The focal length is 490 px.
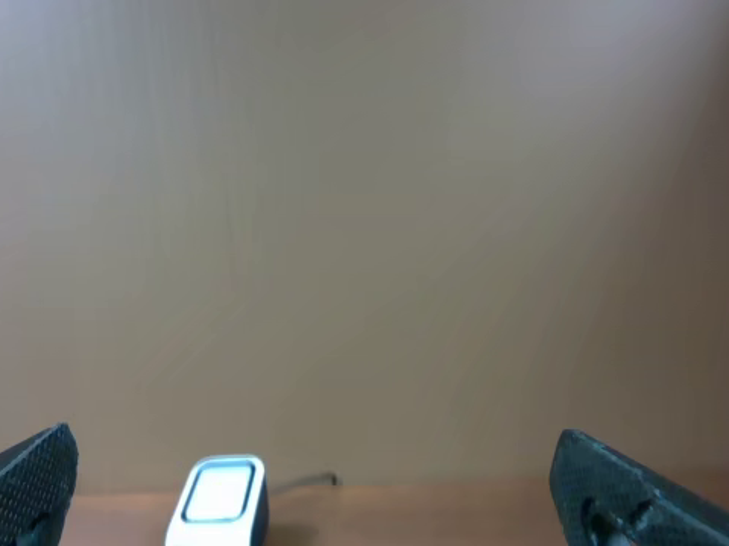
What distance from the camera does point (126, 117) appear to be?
60.6 centimetres

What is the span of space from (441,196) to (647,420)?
365 mm

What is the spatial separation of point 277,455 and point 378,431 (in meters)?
0.144

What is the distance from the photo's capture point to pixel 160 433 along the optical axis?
0.666 m

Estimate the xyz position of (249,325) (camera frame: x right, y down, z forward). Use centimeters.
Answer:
(-15.2, 6.9, 63.7)

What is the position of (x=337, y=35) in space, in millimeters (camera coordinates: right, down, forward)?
(-32, -280, 578)

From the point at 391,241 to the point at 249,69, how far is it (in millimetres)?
273

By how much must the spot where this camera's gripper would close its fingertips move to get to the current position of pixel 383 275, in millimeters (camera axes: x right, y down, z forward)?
(32, -32, 522)

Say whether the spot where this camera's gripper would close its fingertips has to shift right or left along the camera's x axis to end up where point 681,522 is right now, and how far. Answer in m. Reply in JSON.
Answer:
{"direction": "right", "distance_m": 0.050}

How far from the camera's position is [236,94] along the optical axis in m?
0.594

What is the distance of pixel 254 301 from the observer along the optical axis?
0.632 metres

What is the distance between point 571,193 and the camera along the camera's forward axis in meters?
0.589

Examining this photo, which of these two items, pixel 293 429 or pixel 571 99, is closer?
pixel 571 99

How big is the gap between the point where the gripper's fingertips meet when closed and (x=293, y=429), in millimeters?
592

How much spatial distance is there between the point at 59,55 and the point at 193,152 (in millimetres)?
221

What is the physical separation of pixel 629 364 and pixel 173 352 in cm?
57.3

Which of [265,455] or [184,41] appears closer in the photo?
[184,41]

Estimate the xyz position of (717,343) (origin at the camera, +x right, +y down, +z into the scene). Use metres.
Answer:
(0.402, 0.081, 0.605)

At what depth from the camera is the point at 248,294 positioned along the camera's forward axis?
2.071 ft

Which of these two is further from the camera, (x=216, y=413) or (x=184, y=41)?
(x=216, y=413)

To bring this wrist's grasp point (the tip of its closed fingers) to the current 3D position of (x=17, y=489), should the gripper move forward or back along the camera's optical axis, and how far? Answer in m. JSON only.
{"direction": "back", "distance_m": 0.023}

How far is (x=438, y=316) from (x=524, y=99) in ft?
0.884

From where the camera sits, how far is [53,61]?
0.601m

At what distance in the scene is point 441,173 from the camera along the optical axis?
594 mm

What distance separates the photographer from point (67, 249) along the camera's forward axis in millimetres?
638
